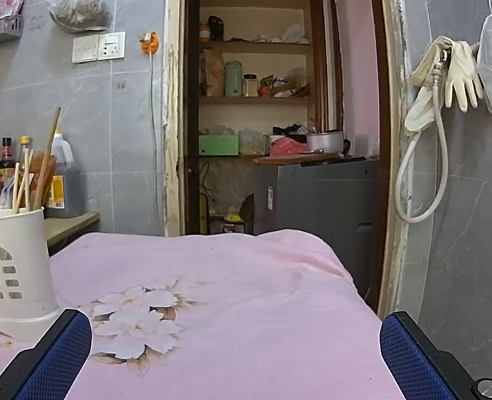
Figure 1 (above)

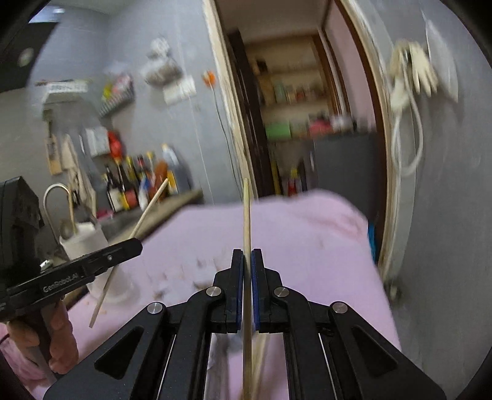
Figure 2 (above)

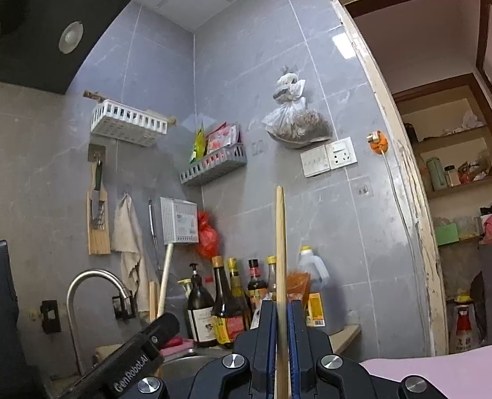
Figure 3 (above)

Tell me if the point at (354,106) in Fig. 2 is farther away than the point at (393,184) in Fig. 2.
Yes.
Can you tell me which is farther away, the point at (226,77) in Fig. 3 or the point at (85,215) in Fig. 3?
The point at (226,77) in Fig. 3 sits farther back.
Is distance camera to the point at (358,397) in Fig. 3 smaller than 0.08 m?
Yes.
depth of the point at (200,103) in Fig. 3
Around 1.211 m.
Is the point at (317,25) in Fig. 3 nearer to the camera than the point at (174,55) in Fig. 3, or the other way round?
The point at (317,25) in Fig. 3 sits closer.
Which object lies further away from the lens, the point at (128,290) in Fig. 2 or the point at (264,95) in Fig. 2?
The point at (264,95) in Fig. 2, I'd say.
